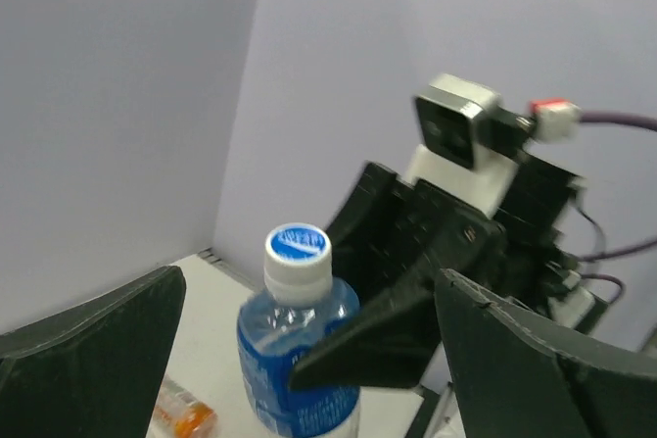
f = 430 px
<question>Are the gripper and the blue label at (298, 242) aligned to within 10 millimetres?</question>
<answer>no</answer>
<question>Suppose you drive the end effector forward by 70 millimetres. Would you still come up short of the blue label at (298, 242)?</question>
<answer>no</answer>
